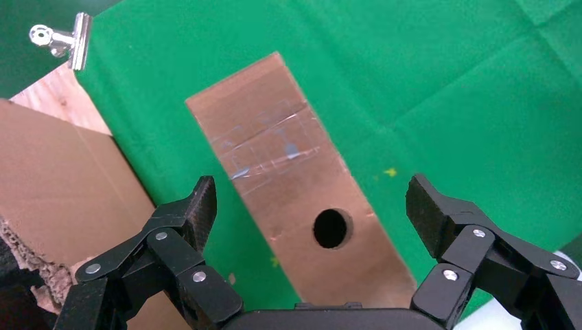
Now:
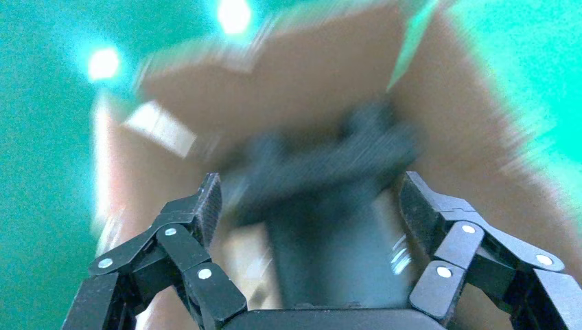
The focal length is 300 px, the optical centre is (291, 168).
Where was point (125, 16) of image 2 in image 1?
out of view
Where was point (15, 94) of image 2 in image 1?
out of view
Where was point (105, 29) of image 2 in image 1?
out of view
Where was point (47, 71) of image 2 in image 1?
out of view
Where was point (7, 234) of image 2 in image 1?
out of view
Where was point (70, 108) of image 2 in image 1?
out of view
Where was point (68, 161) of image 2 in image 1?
out of view
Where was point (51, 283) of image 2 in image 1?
out of view
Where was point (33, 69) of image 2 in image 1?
out of view
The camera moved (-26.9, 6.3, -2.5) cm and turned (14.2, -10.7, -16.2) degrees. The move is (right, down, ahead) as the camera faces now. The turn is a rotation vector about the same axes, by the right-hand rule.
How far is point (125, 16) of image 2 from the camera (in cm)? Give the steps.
Same point in image 1: out of view, so can't triangulate
Depth by eye ≈ 49.2 cm
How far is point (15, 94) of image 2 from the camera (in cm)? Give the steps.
Same point in image 1: out of view, so can't triangulate
Depth by eye ≈ 47.3 cm
